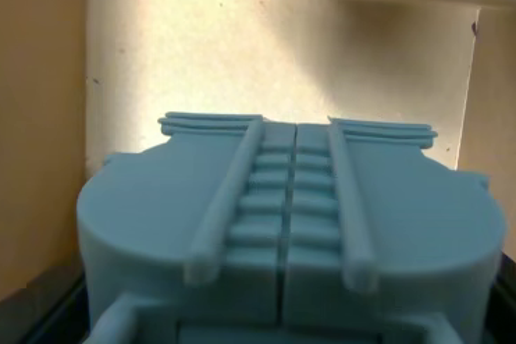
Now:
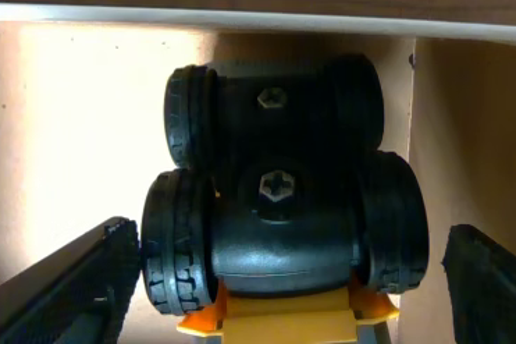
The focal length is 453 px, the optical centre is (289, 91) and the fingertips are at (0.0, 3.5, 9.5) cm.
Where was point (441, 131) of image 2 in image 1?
[501, 85]
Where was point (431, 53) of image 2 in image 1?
[495, 21]
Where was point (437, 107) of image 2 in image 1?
[498, 66]
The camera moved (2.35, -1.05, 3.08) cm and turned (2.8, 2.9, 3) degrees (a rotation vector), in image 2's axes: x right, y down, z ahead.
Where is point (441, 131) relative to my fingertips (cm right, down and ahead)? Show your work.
Same point in image 1: (501, 85)
Lens distortion: small
Without the rotation = (501, 85) rotated by (-2.8, -2.9, -3) degrees = (474, 97)
Disparity in y = 97 - 131 = -34 px
Pixels from centre = 97 - 91 = 6 px
Depth = (focal length * move down - pixels from centre * move ahead) / disparity = (453 * (-1.05) - 6 * 3.08) / (-34) = (-475.65 - 18.48) / (-34) = -494.13 / (-34) = 14.5 cm
Right of the camera = (x - centre x) * depth / focal length = (441 - 289) * 14.5 / 453 = 4.9 cm
Down from the camera = (y - centre y) * depth / focal length = (131 - 91) * 14.5 / 453 = 1.3 cm
Offset = (right, down, depth) - fingertips = (4.9, 1.3, 14.5) - (0.0, 3.5, 9.5) = (4.9, -2.2, 5.0) cm
Would the fingertips close on that exact spot? no
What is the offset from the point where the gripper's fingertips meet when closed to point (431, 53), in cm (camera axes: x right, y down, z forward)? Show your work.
Same point in image 1: (495, 21)
Lens distortion: small
Without the rotation = (495, 21) rotated by (-2.8, -2.9, -3) degrees = (463, 35)
Disparity in x = 463 - 431 = 32 px
Pixels from centre = 463 - 289 = 174 px
Depth = (focal length * move right - pixels from centre * move ahead) / disparity = (453 * 2.35 - 174 * 3.08) / 32 = (1064.55 - 535.92) / 32 = 528.63 / 32 = 16.5 cm
Right of the camera = (x - centre x) * depth / focal length = (431 - 289) * 16.5 / 453 = 5.2 cm
Down from the camera = (y - centre y) * depth / focal length = (53 - 91) * 16.5 / 453 = -1.4 cm
Offset = (right, down, depth) - fingertips = (5.2, -1.4, 16.5) - (0.0, 3.5, 9.5) = (5.2, -4.9, 7.0) cm
Would the fingertips close on that exact spot? no
